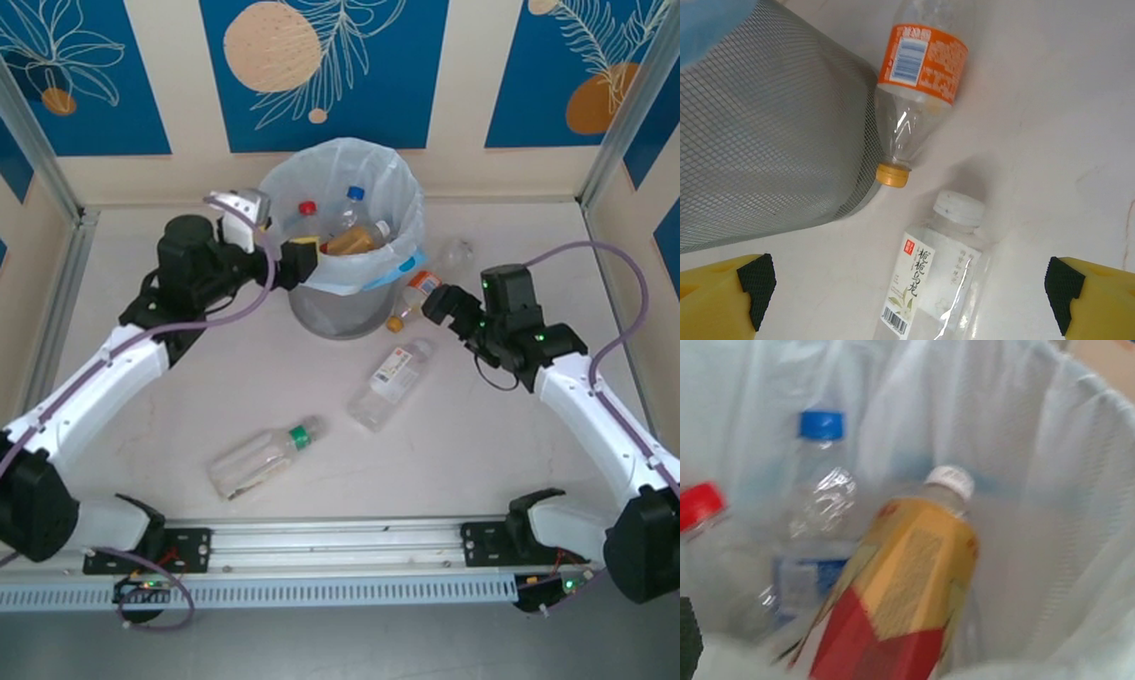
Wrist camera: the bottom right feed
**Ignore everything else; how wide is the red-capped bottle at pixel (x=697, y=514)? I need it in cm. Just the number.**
5.0

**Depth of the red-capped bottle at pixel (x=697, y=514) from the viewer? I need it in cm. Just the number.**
27.5

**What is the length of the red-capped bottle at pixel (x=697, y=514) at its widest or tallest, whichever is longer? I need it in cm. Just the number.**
9.1

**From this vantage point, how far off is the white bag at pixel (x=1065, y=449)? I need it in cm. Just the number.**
28.5

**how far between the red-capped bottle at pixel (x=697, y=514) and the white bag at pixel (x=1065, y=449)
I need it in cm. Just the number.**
20.7

